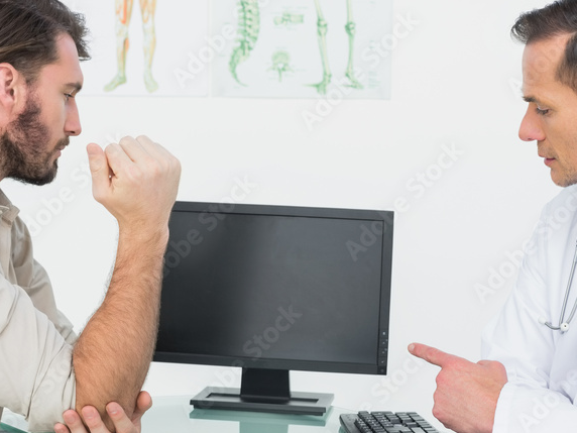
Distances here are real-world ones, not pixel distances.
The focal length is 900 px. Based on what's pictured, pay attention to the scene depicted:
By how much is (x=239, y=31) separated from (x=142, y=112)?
16.6 inches

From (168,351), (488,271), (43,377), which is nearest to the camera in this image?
(43,377)

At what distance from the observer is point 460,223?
2.84 metres

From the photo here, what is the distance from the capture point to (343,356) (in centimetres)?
199

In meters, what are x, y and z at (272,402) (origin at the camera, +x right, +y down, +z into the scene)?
(-0.04, 0.42, 2.03)

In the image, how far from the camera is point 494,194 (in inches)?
111

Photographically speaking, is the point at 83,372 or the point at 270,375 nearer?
the point at 83,372

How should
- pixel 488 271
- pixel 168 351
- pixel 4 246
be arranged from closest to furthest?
pixel 4 246 → pixel 168 351 → pixel 488 271

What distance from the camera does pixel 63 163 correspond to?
3060mm

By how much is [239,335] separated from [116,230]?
1117 millimetres

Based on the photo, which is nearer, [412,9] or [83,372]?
[83,372]

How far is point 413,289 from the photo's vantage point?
2863mm

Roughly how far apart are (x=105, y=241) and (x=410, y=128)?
1.09 metres

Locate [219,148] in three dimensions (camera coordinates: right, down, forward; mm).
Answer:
(-226, -221, 2964)

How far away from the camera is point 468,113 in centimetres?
282

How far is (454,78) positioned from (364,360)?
1.18m

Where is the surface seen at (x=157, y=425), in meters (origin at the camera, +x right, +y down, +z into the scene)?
(-0.26, 0.42, 1.82)

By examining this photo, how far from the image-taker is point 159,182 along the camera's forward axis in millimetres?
1521

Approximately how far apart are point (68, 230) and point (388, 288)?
57.6 inches

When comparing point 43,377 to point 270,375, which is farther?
point 270,375

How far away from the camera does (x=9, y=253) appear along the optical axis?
1639mm

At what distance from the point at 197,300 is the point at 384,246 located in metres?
0.44

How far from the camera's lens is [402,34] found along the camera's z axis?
113 inches
